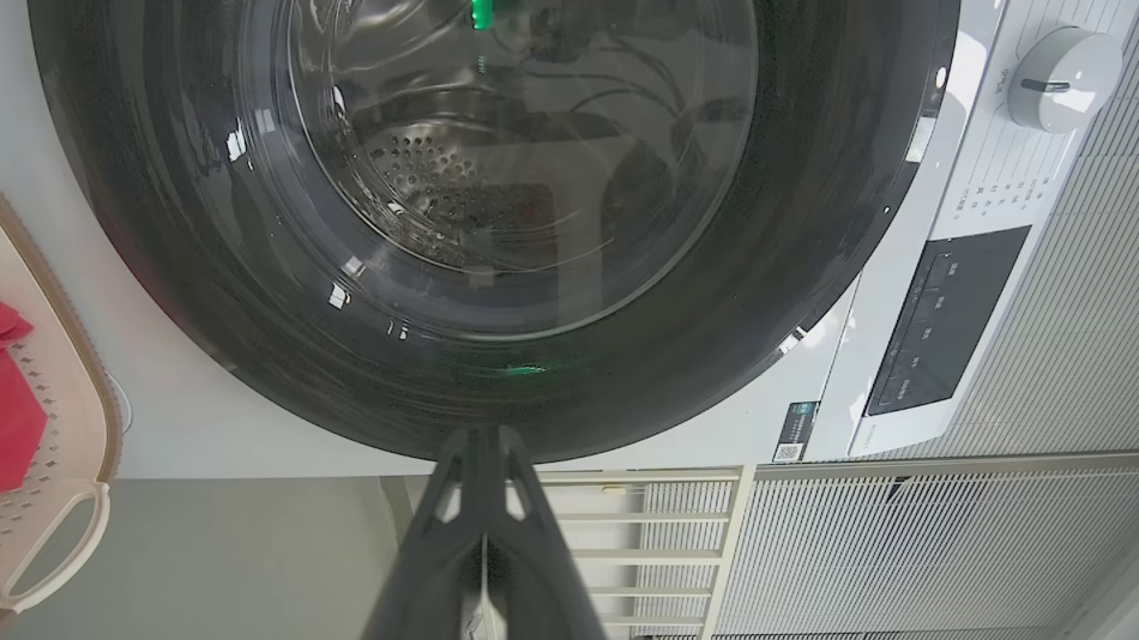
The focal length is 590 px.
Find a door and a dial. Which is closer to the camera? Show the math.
Door: at (194, 289), depth ~ 40.1 cm
Dial: at (1064, 61), depth ~ 31.4 cm
Compare the depths: 31.4 < 40.1
Closer: dial
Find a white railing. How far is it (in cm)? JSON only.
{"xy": [674, 554], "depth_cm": 209.6}
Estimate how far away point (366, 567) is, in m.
1.603
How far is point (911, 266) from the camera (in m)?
0.412
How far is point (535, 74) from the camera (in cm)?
37.9
